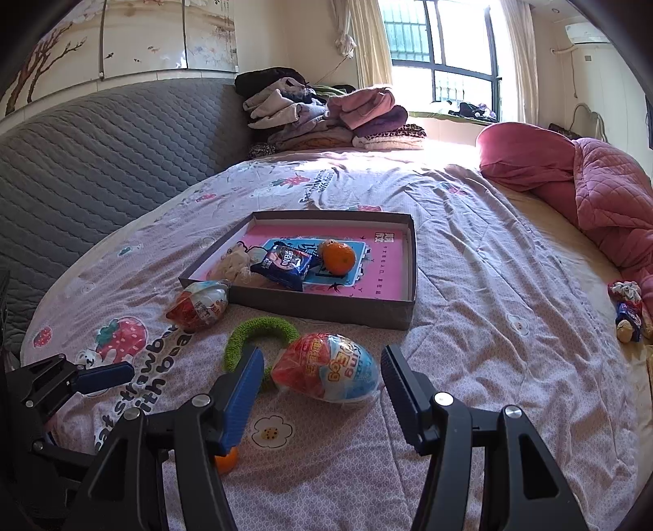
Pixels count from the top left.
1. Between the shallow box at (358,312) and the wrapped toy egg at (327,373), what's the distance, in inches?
about 3.9 in
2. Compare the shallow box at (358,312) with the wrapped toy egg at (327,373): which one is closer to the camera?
the wrapped toy egg
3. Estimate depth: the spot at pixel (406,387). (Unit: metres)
about 0.085 m
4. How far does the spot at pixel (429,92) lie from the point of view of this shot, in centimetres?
about 231.7 cm
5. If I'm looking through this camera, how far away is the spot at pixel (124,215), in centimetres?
about 63.9 cm
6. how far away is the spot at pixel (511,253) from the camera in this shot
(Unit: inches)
about 12.6 in
